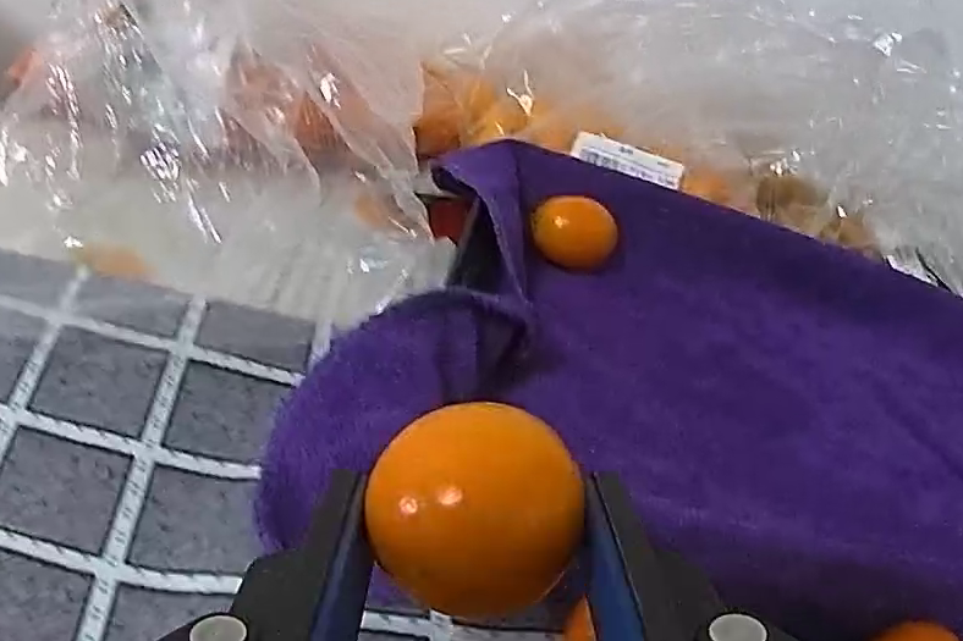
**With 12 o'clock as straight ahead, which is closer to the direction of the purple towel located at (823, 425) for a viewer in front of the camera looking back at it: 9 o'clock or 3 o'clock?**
9 o'clock

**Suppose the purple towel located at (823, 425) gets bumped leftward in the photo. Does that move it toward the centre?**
yes

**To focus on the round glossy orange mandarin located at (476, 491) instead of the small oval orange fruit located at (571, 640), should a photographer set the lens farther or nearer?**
nearer

